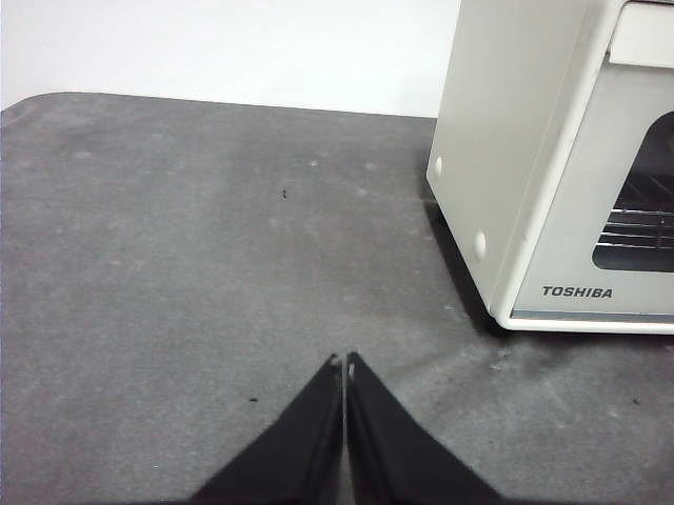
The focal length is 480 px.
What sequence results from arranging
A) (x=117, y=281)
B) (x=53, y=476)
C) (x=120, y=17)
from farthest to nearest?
(x=120, y=17) → (x=117, y=281) → (x=53, y=476)

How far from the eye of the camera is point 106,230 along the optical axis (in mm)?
374

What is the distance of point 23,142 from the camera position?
1.634 ft

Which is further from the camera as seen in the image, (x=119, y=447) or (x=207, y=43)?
(x=207, y=43)

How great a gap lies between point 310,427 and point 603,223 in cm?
21.7

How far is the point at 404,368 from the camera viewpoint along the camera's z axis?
28.1cm

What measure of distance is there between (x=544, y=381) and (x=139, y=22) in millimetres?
614

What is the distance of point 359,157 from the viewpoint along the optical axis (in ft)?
1.793

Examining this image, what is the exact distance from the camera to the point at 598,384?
0.933 feet

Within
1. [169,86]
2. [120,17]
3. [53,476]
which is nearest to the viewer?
[53,476]

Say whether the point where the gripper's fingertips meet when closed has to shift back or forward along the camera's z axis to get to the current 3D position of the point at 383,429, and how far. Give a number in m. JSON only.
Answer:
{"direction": "back", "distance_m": 0.041}

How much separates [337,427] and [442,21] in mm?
636

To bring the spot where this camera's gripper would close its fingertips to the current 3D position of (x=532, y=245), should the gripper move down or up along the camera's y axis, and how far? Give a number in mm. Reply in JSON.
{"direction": "up", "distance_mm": 33}

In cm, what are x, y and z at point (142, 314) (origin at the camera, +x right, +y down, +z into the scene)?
(-12.7, 3.8, 30.0)

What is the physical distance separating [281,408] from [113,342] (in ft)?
0.359

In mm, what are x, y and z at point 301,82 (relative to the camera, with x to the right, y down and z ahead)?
(-59, -233, 655)

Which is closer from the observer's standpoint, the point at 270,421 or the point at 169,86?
the point at 270,421

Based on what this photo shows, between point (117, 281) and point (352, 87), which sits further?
point (352, 87)

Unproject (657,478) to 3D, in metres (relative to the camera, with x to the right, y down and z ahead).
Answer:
(0.154, 0.111, 0.235)

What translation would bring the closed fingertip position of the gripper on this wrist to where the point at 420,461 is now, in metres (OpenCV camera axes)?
(0.011, 0.002, -0.050)

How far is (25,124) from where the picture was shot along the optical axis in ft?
1.772

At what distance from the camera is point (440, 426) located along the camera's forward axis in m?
0.249

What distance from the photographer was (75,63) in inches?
24.61

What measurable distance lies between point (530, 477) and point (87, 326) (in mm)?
257

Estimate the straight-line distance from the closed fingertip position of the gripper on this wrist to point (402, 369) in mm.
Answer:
165

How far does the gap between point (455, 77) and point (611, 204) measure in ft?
0.577

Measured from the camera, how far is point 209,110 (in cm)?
63.2
